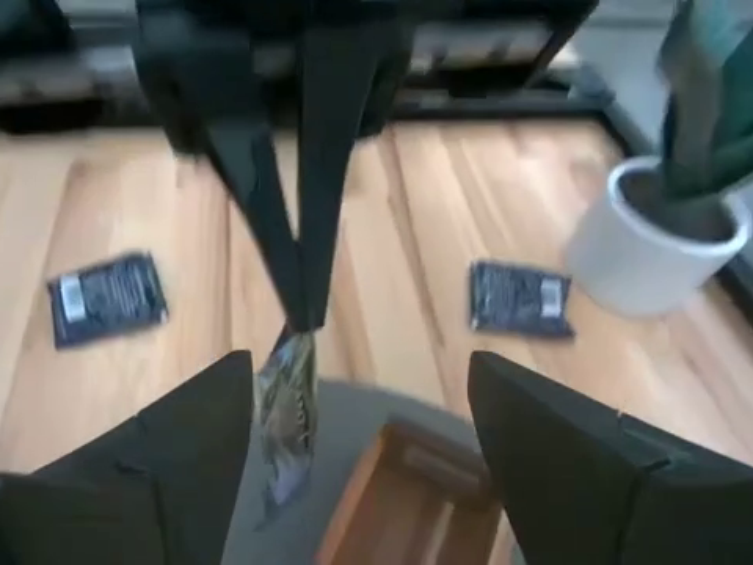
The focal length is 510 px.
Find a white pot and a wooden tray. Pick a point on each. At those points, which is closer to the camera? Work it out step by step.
White pot: at (639, 267), depth ≈ 35.0 cm
Wooden tray: at (419, 509), depth ≈ 27.7 cm
Depths: 27.7 < 35.0
Closer to the camera: wooden tray
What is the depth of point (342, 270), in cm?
39.0
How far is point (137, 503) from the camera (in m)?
0.051
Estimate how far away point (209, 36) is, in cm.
12.3
